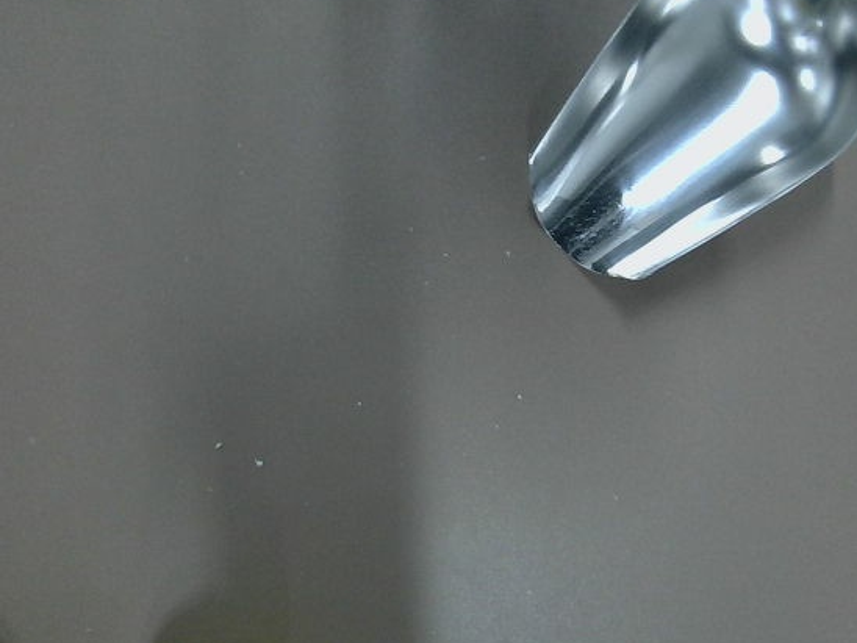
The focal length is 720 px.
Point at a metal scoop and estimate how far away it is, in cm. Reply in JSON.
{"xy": [738, 77], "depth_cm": 29.4}
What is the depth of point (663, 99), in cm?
29.4
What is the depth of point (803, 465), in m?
0.323
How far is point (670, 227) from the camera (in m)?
0.301
